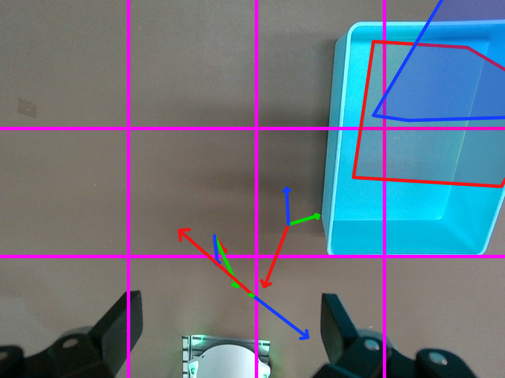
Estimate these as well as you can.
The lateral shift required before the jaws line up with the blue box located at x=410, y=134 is 27cm right.
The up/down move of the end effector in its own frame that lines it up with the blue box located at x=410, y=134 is 11cm up.
